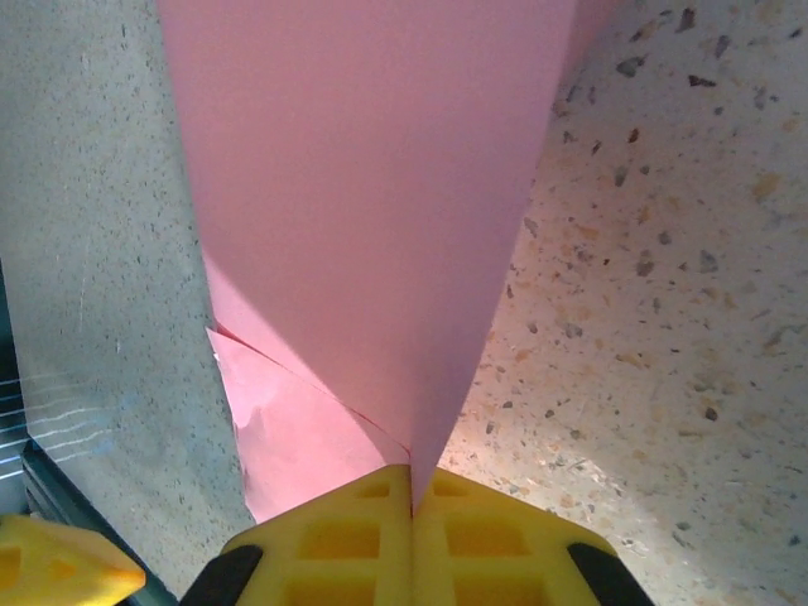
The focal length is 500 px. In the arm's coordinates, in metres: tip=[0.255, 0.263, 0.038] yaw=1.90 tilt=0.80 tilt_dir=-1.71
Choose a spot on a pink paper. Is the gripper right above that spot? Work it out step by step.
Pink paper: at (362, 135)
Spot straight below the gripper: (497, 445)
Offset right in the image ≈ -0.033 m
Offset up in the image ≈ 0.073 m
Image right, in the arm's axes = (cos(yaw), sin(yaw)) = (cos(1.90), sin(1.90)) = (-0.323, 0.946)
Image up, in the arm's axes = (-sin(yaw), cos(yaw)) = (-0.946, -0.323)
Move = offset right × image right + offset up × image up = -0.033 × (-0.323, 0.946) + 0.073 × (-0.946, -0.323) = (-0.058, -0.055) m
Target = tip + move = (0.255, 0.263) + (-0.058, -0.055) = (0.197, 0.208) m
Distance to move = √((-0.058)² + (-0.055)²) = 0.080 m
Lined up (within 0.02 m)? 0.080 ≥ 0.02, so no
